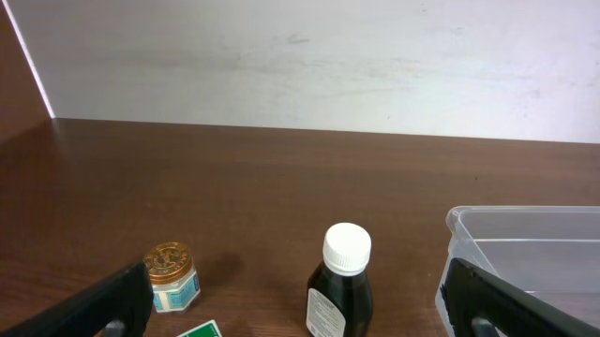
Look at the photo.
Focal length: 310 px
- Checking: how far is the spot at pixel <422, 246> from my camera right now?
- About 14 in.
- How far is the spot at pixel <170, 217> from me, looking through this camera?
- That's 15 in.
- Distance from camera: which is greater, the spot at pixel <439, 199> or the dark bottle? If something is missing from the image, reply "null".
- That would be the spot at pixel <439, 199>.
